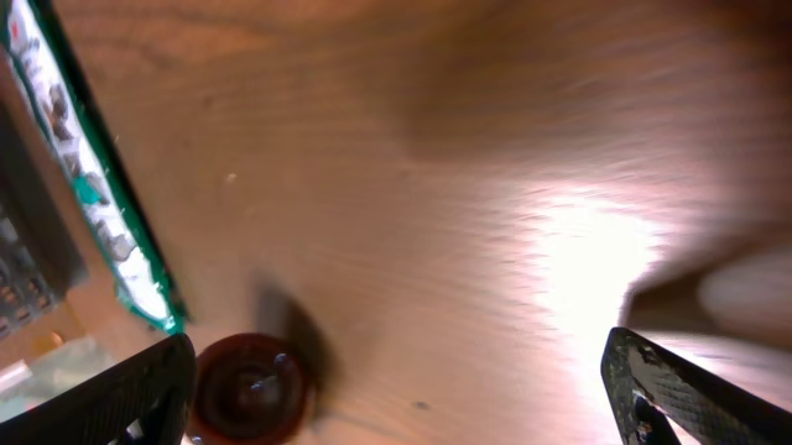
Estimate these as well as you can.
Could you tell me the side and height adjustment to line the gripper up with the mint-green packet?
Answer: 22 cm to the left and 6 cm up in the gripper's own frame.
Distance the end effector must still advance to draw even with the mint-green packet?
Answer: 20 cm.
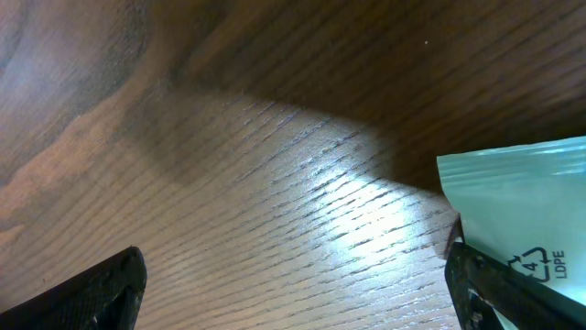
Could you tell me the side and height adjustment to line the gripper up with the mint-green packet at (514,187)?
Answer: 6 cm to the right and 3 cm up in the gripper's own frame.
